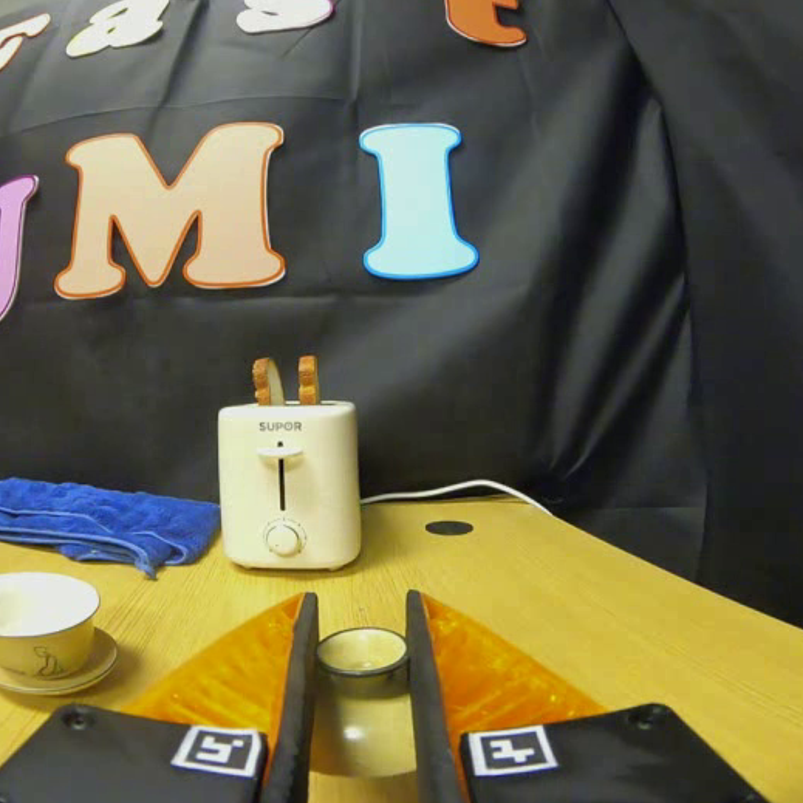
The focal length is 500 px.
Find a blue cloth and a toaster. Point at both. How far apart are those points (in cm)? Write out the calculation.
Blue cloth: pixel (84, 517), depth ~ 46.7 cm
Toaster: pixel (290, 485), depth ~ 42.6 cm
Offset in the image plane ~ 25.2 cm
Depth offset = 46.7 - 42.6 = 4.1 cm
Distance = sqrt(offset in the image plane**2 + depth offset**2) = sqrt(25.2**2 + 4.1**2) = 25.5 cm
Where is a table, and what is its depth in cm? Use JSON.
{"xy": [616, 636], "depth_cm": 26.5}
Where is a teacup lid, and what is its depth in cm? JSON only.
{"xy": [362, 656], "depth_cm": 11.3}
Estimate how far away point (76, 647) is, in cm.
19.4
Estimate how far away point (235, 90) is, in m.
0.72
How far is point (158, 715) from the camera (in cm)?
6.6
